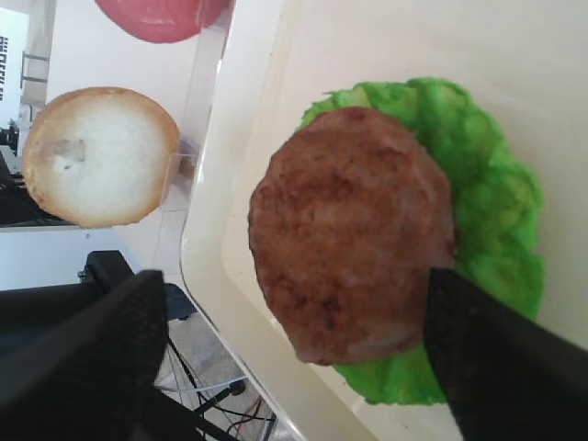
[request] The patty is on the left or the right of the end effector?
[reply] Right.
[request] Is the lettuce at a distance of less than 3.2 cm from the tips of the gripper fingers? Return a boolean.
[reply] False
